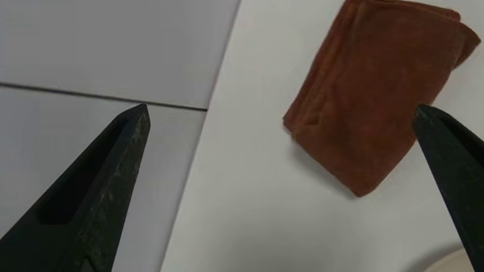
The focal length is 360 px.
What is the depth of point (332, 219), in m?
0.340
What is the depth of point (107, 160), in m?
0.092
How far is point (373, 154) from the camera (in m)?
0.294
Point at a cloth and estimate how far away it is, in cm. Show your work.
Pixel: (397, 42)
Opposite edges: (319, 163), (423, 4)
Apparent size = sqrt((423 - 319)**2 + (163 - 4)**2) = 190 px
Physical size ~ 15.6 cm
Depth = focal length * physical size / apparent size = 360 * 15.6 / 190 = 29.6 cm
